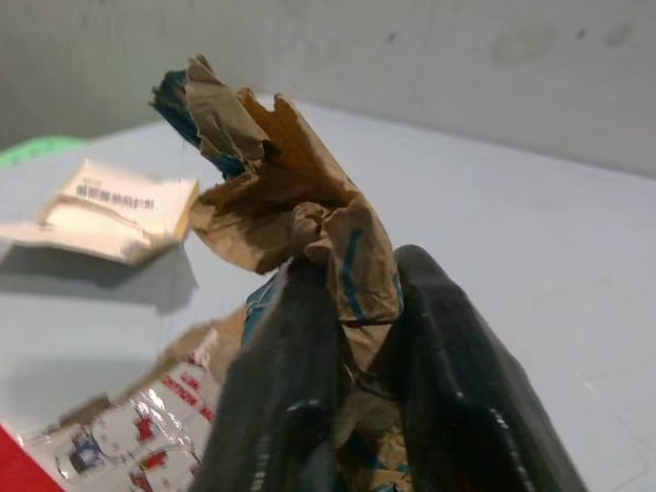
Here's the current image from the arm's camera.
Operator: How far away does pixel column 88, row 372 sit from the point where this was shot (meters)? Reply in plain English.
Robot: The camera sees pixel column 88, row 372 at a depth of 0.199 m.
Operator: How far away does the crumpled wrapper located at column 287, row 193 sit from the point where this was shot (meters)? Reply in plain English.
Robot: The camera sees the crumpled wrapper located at column 287, row 193 at a depth of 0.082 m.
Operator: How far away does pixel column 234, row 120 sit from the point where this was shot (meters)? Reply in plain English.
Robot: The camera sees pixel column 234, row 120 at a depth of 0.075 m.
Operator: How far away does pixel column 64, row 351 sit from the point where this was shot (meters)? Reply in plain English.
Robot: The camera sees pixel column 64, row 351 at a depth of 0.210 m.
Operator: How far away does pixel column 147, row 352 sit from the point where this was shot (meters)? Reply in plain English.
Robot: The camera sees pixel column 147, row 352 at a depth of 0.214 m.
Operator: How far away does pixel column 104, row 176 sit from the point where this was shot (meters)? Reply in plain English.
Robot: The camera sees pixel column 104, row 176 at a depth of 0.343 m.
